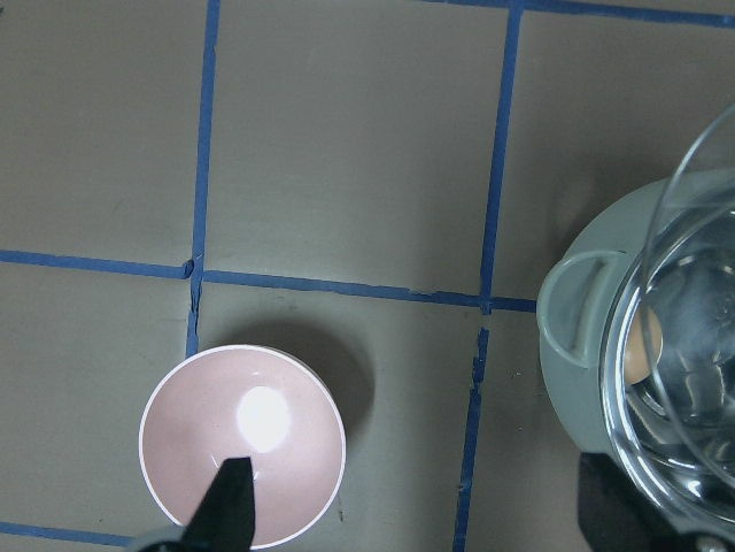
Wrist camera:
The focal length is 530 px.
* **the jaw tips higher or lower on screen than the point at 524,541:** Higher.
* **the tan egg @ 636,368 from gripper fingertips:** 261 mm.
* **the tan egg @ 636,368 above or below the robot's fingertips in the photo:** Above.
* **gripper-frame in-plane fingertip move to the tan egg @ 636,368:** Right 166 mm, down 26 mm.
